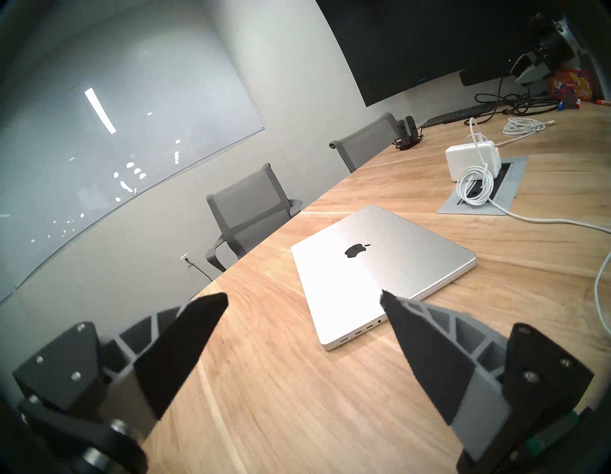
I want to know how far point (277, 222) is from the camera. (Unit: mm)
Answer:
1450 mm.
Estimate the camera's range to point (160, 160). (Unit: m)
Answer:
2.028 m.
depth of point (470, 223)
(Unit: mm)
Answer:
347 mm.
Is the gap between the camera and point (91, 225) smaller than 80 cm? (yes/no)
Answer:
No.
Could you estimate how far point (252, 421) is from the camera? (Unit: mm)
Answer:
233 mm.
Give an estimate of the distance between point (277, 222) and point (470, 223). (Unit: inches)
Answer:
46.6 in.
